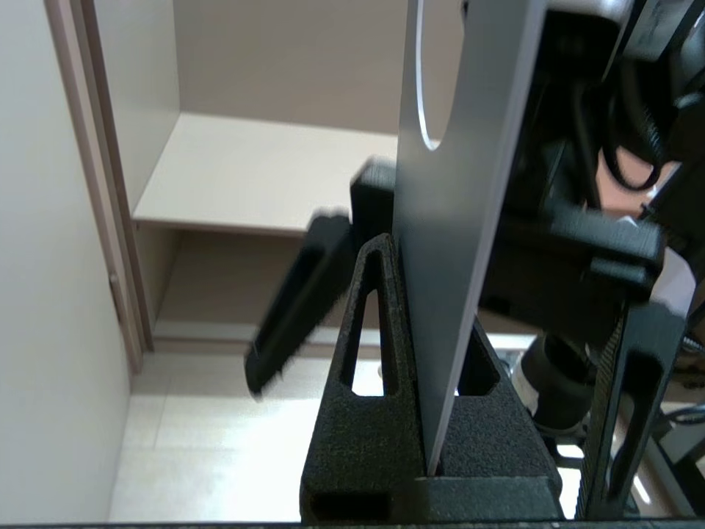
Operator: What depth does the camera see point column 256, row 92 at? Measure in millimetres. Format: JSON
Robot: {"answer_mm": 1254}
Operator: What is the distance between the camera and point column 291, row 456? Measure in millimetres. Format: JSON
Robot: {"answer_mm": 1029}
Operator: Give me the depth of point column 105, row 351. Measure in millimetres. Format: JSON
Robot: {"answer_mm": 881}
Operator: At what distance from the camera does point column 170, row 41 appear? Measure in millimetres. Format: JSON
Robot: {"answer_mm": 1095}
Operator: From the camera's point of view, which is nearer: point column 127, row 502 or point column 224, row 73? Format: JSON
Robot: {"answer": "point column 127, row 502"}
Operator: In this picture, how far from the camera is point column 109, row 474? Measure in millimetres. Format: JSON
Robot: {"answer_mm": 896}
Operator: What is the Euclidean distance between point column 109, row 474 and point column 105, row 351? Measure in millimetres. Format: JSON
Robot: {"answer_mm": 235}
